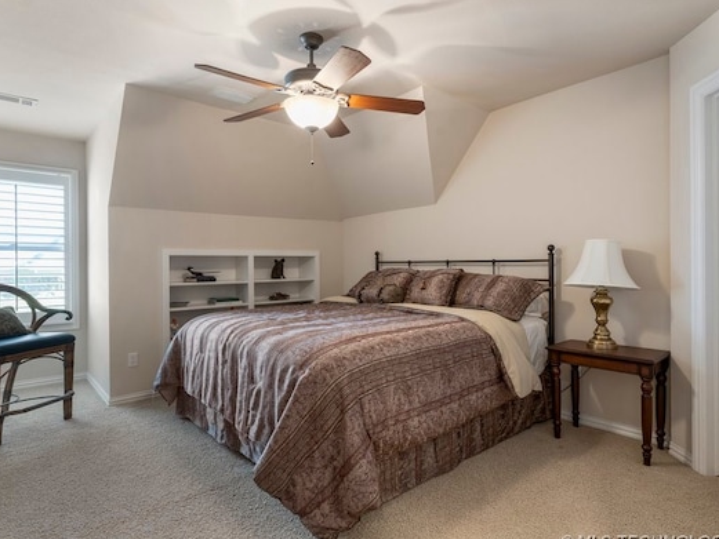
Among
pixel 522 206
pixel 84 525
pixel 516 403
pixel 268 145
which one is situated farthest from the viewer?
pixel 268 145

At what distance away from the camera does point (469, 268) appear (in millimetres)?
3837

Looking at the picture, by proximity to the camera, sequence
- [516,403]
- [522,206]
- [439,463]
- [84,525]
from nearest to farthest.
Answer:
[84,525]
[439,463]
[516,403]
[522,206]

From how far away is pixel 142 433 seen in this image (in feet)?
10.0

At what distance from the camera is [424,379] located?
222cm

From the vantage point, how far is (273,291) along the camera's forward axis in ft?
16.4

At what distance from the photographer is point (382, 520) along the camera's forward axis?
6.50ft

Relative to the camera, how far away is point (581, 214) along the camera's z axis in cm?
310

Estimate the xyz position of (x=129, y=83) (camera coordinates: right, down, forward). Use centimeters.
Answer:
(-171, -139, 315)

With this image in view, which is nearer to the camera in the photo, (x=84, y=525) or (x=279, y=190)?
(x=84, y=525)

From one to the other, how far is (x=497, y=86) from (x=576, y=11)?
983 millimetres

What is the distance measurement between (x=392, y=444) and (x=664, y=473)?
64.1 inches

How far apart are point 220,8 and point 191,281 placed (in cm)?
263

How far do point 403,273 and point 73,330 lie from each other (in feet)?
11.6

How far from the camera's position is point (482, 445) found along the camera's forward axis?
2656 mm

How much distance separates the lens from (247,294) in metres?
4.50

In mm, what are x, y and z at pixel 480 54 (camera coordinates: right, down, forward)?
(791, -1398, 2676)

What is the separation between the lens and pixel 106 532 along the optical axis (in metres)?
1.95

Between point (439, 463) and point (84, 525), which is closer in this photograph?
point (84, 525)

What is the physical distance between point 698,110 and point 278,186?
3535 millimetres

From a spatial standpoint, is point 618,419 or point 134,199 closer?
point 618,419

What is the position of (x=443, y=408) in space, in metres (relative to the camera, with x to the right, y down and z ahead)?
(0.46, 0.75, 2.25)

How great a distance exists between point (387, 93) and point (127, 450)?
315cm
